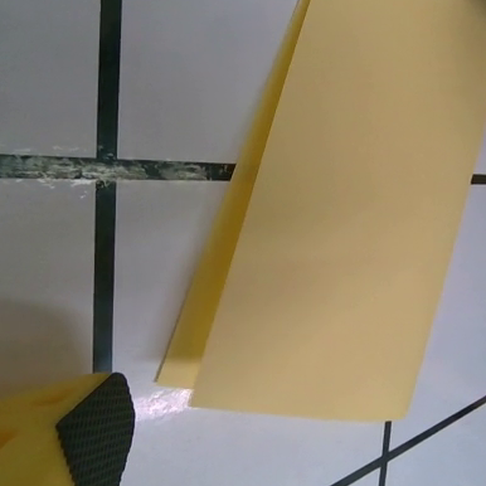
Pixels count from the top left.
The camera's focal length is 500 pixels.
**Question:** Estimate the straight-line distance from the gripper tips to the two-layer rectangle at (x=363, y=188). Use inches.
**Answer:** about 2.7 inches

